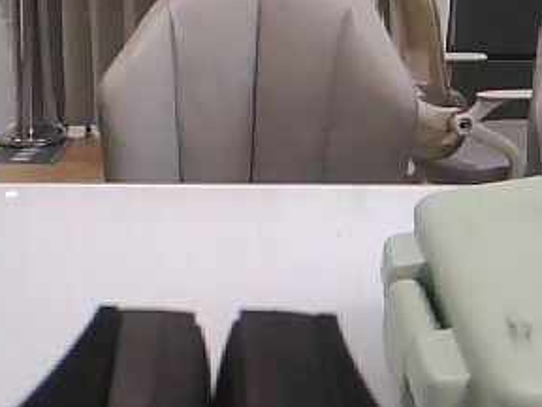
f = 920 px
<question>Depth estimate for the spot at pixel x=147, y=76, please. In m, please.</question>
<answer>about 1.27 metres</answer>
<question>How much extra distance from the camera does the spot at pixel x=403, y=245 have compared with the spot at pixel x=130, y=328? In m, please.</question>
<answer>about 0.42 metres</answer>
<question>Between the spot at pixel x=221, y=40 and the spot at pixel x=181, y=274, what's the distance? In m, please.</question>
<answer>about 0.64 metres</answer>
<question>please estimate depth for the spot at pixel x=202, y=78
In m, please.</question>
<answer>about 1.30 metres</answer>
<question>What is the direct line distance between the spot at pixel x=403, y=245 and the spot at pixel x=206, y=23? In m, please.</question>
<answer>about 0.82 metres</answer>
